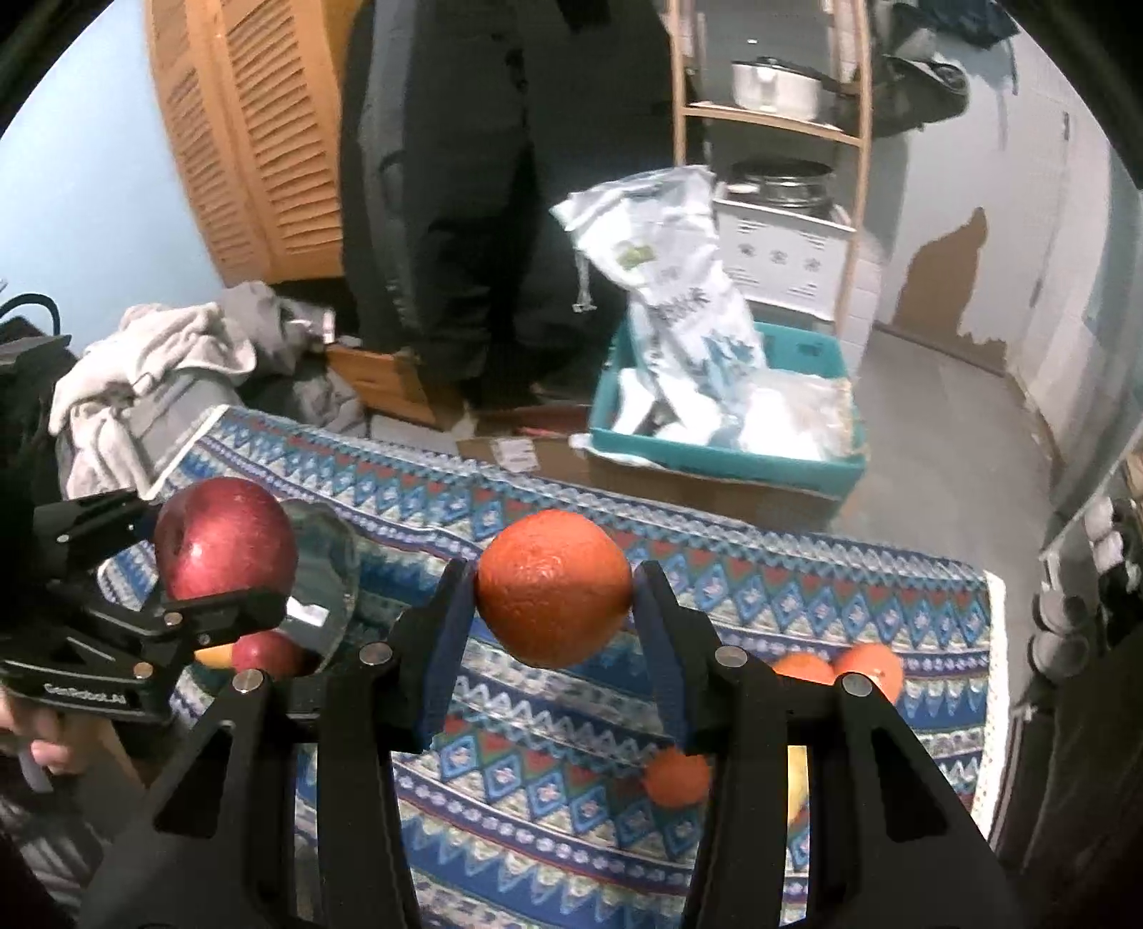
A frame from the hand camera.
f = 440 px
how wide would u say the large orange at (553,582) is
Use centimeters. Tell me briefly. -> It measures about 4.2 centimeters.
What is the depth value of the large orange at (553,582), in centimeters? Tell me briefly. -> Its depth is about 11.1 centimeters.
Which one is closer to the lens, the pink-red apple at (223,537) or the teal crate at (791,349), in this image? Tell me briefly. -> The pink-red apple is closer to the camera.
